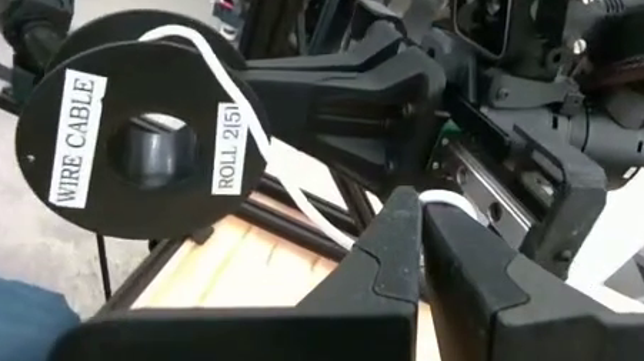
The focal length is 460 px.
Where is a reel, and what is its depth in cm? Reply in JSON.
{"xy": [142, 163], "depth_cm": 14.5}
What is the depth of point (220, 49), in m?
0.151
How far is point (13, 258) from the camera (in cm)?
112.9
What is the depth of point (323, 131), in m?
0.174
